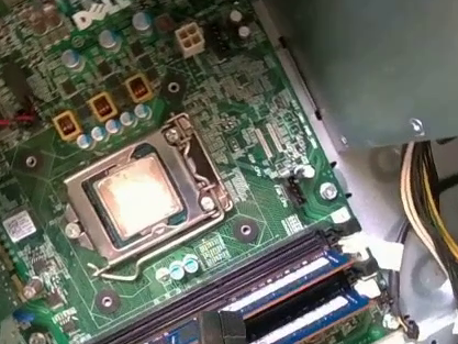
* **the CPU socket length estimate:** 7.3 cm.
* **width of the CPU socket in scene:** 5.1 cm.
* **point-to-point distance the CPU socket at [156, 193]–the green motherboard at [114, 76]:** 5.8 cm.
